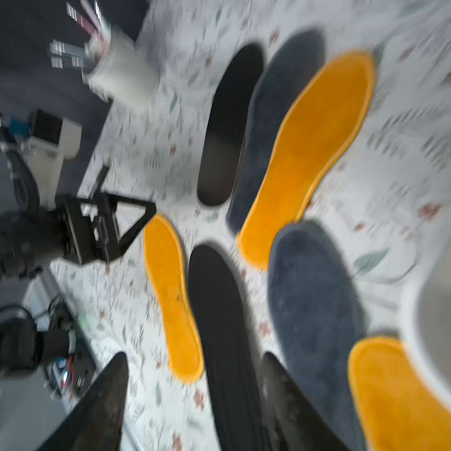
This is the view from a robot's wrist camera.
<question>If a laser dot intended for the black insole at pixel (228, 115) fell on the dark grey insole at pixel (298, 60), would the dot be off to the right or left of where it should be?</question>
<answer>Right.</answer>
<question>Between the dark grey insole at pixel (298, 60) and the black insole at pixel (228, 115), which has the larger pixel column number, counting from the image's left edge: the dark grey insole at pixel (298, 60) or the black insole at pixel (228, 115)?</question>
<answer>The dark grey insole.</answer>
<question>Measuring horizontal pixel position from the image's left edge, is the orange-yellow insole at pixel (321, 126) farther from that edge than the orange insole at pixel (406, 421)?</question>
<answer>No.</answer>
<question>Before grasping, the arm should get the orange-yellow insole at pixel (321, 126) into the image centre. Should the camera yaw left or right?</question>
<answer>Right.</answer>
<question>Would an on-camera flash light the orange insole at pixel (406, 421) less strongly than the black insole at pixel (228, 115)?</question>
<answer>No.</answer>
